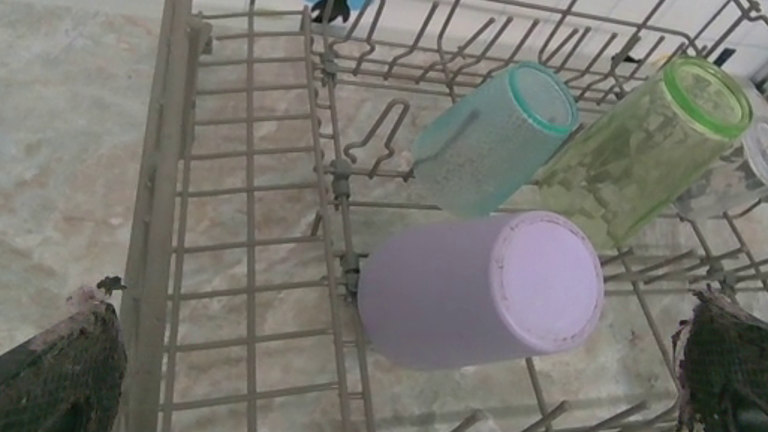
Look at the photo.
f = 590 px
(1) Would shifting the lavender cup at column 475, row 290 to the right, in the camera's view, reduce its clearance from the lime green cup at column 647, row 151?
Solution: Yes.
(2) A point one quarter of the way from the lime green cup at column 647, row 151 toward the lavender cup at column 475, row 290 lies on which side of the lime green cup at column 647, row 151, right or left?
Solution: Left.
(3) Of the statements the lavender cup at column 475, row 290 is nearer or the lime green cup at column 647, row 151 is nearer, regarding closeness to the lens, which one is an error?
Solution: The lime green cup is nearer.
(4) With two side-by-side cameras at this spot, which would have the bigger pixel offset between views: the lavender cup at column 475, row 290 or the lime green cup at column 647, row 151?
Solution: The lavender cup.
